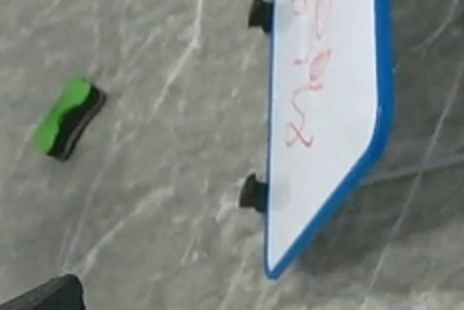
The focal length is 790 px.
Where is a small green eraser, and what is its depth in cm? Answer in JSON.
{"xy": [81, 103], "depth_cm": 67.5}
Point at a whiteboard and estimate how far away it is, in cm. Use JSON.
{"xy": [329, 39], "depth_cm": 41.6}
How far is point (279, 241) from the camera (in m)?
0.474
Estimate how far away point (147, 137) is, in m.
0.642
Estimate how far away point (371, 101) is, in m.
0.335
